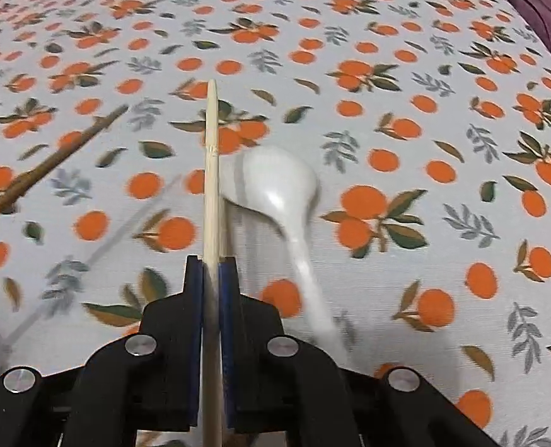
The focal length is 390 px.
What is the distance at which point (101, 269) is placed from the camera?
0.19 m

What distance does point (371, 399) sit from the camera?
3.00 inches

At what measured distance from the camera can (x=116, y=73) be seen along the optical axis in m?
0.30

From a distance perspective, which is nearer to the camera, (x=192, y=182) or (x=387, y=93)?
(x=192, y=182)

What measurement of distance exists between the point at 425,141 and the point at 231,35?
0.20m

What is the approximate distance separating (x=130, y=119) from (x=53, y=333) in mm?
163

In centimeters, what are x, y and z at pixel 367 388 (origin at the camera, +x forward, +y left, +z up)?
(7.9, -2.1, -3.6)

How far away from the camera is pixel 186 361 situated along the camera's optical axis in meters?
0.08

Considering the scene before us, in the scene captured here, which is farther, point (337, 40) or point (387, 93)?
point (337, 40)

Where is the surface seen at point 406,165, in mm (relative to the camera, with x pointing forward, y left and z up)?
(236, -85, 34)

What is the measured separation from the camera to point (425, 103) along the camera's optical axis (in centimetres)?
27.3

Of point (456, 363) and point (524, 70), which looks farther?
point (524, 70)

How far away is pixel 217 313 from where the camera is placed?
0.12m

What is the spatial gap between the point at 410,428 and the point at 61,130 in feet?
0.95

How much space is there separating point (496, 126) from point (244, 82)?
7.97 inches

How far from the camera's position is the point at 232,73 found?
292 mm

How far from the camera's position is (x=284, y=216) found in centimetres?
20.0
